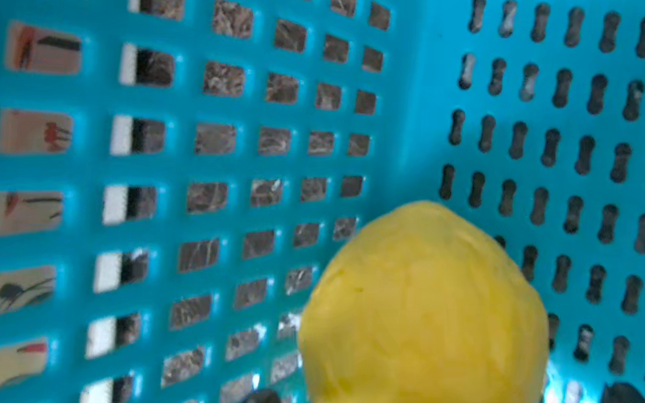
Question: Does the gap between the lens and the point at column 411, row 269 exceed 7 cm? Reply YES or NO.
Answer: YES

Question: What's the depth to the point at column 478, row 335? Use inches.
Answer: 3.5 in

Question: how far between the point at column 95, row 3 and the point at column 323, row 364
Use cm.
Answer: 7.2 cm

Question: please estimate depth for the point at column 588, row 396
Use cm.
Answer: 11.6 cm

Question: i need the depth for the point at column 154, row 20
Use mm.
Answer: 82 mm

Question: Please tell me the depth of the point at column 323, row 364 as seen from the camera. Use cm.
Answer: 10.4 cm

